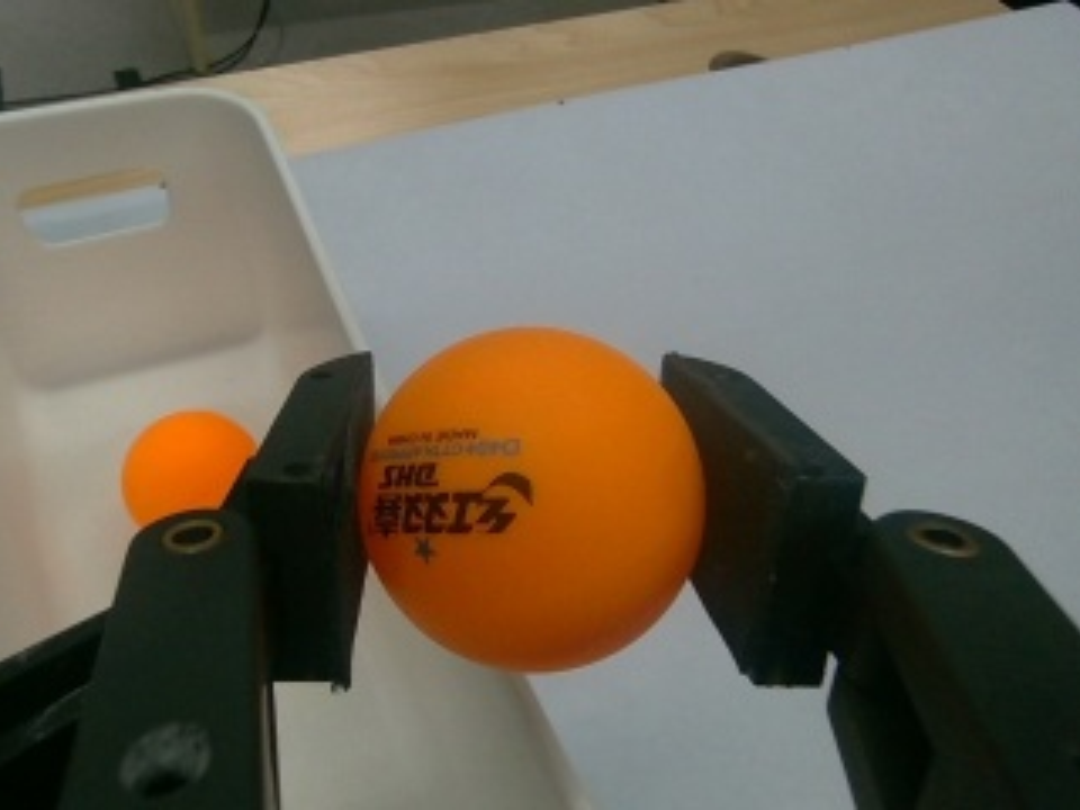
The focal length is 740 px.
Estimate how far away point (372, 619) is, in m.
0.218
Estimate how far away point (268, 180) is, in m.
0.201
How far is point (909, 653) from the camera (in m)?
0.062
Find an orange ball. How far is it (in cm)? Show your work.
Location: (534, 487)
Edge pixels: (412, 378), (653, 619)
Size in pixels = √((653 - 412)² + (619 - 378)²) = 341 px
True size ≈ 4.0 cm
Distance = focal length · true size / size in pixels = 740 · 4.0 / 341 = 8.7 cm
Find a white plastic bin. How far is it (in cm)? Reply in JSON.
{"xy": [65, 312], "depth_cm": 23.5}
